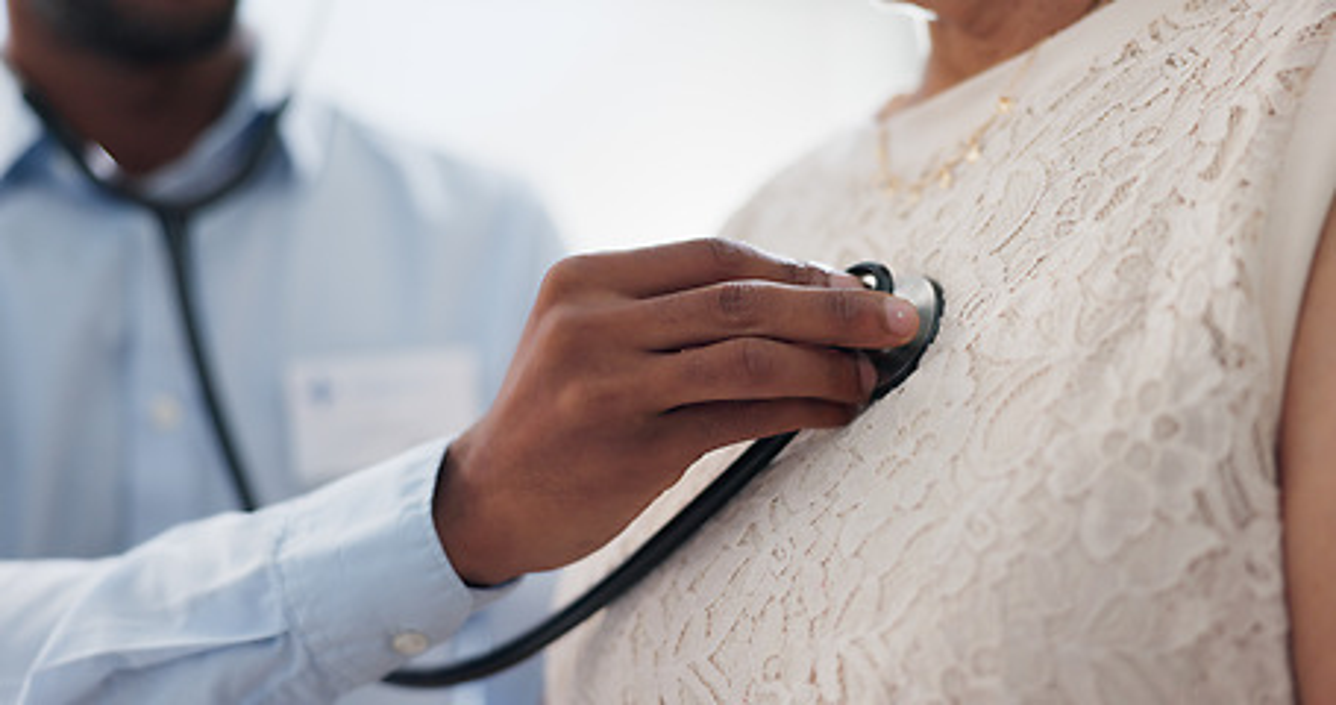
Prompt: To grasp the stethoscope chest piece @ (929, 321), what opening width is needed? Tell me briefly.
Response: Something like 4.0 centimetres.

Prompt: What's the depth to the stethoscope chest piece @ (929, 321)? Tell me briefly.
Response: Around 56.5 centimetres.

